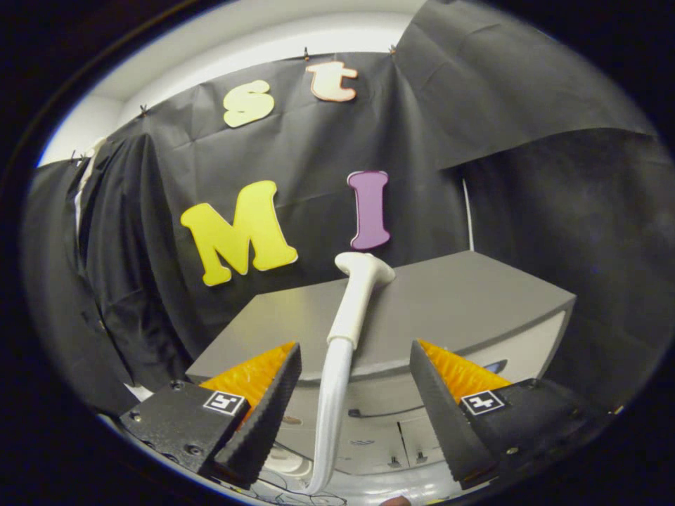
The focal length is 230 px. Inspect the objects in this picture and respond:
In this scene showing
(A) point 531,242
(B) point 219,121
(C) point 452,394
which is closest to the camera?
(C) point 452,394

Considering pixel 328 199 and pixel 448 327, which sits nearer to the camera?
pixel 448 327

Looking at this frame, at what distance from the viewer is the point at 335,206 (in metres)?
0.72

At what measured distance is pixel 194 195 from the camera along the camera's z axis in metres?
0.66

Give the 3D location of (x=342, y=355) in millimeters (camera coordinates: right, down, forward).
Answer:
(3, 103, 181)

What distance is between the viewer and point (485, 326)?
185 mm

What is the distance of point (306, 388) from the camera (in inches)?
7.26

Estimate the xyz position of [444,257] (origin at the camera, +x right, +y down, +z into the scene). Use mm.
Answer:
(227, 11, 445)

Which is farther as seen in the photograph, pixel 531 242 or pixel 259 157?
pixel 259 157

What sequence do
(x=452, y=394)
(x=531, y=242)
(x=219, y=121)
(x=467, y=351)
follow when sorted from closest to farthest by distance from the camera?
(x=452, y=394) → (x=467, y=351) → (x=531, y=242) → (x=219, y=121)

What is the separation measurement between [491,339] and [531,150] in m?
0.50

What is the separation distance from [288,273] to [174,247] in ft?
1.49

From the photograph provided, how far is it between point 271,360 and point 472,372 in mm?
112

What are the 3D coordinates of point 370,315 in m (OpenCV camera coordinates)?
(0.041, 0.094, 0.282)

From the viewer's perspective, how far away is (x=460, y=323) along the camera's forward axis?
20.6 centimetres

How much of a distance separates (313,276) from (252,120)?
2.263 ft

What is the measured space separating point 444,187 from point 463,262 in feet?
1.29

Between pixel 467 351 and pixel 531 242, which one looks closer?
pixel 467 351

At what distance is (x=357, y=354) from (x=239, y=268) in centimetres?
60.8

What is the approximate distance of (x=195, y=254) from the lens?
0.68 m

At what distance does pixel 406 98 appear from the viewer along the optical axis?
24.12 inches

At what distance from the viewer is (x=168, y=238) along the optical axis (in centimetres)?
65.1

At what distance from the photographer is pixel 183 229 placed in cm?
66.3
